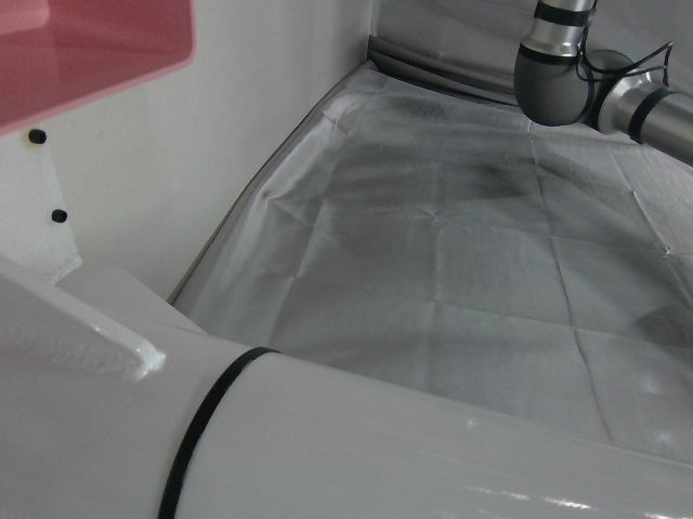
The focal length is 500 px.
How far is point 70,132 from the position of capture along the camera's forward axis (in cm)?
36.9

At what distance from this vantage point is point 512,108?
4.011 ft

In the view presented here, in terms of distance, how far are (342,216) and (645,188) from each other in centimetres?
61.9

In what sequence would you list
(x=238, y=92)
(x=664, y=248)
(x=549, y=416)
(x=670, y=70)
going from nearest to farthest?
(x=549, y=416) < (x=238, y=92) < (x=664, y=248) < (x=670, y=70)

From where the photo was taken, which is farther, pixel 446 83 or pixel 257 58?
pixel 446 83

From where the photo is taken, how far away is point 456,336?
606mm

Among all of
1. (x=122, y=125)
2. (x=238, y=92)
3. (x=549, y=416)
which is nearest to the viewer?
(x=122, y=125)

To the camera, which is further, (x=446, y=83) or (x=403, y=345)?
(x=446, y=83)

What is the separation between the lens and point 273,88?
2.404ft

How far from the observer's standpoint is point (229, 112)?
0.614m

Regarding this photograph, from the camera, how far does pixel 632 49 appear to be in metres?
1.129

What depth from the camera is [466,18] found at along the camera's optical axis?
1.208 metres

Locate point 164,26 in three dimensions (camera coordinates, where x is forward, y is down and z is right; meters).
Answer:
(0.316, -0.148, -0.117)

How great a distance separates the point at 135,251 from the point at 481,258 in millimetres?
471

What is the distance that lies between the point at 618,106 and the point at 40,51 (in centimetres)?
80.9

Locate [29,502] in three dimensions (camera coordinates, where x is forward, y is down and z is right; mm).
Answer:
(210, 103, -135)

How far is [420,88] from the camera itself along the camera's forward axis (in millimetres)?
1213

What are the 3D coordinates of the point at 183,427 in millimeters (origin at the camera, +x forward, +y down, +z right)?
(222, 75, -73)

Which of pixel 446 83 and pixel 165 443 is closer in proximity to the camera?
pixel 165 443

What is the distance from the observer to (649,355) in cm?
61.9

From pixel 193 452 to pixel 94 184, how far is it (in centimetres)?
27.8

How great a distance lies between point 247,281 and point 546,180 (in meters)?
0.620

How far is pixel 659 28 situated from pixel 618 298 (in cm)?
75.8
